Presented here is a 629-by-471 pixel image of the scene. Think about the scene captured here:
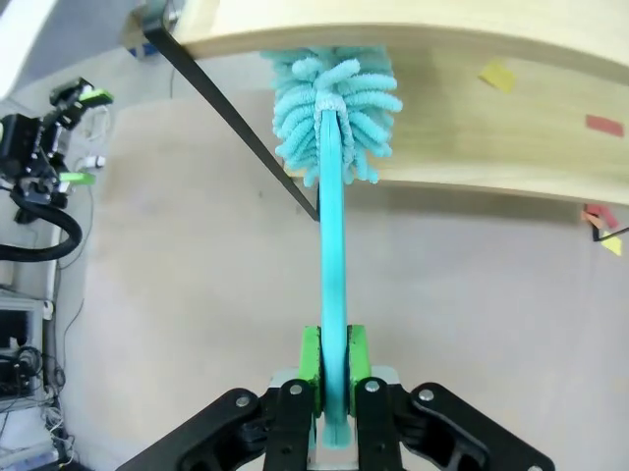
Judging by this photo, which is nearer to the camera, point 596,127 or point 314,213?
point 596,127

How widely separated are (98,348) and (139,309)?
0.394ft

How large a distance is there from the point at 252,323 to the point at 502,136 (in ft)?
1.219

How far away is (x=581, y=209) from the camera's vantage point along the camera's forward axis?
0.393 meters

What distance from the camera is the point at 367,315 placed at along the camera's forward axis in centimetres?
43.4

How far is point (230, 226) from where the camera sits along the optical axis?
1.600 feet

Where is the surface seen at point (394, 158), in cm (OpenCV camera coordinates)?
(6.9, -7.3, 29.2)

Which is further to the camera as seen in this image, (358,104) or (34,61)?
(34,61)

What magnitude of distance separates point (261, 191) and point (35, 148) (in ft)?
1.012

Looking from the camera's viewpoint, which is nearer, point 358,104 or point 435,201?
point 358,104

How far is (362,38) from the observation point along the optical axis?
4.92 inches

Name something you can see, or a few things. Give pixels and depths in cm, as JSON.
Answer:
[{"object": "teal fluffy duster", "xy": [334, 105], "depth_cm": 13.6}, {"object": "yellow scrap", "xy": [496, 75], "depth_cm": 28.6}, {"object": "red scrap", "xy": [603, 124], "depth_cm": 25.5}]

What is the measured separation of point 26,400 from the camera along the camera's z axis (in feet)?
4.288

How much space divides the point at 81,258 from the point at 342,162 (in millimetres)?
1925

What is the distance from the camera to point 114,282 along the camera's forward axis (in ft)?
1.692

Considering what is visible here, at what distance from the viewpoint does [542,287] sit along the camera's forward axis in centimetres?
39.3

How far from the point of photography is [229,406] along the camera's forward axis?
9.7cm

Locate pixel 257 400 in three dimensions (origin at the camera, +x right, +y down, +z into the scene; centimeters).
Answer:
(-1.7, 4.8, 10.0)
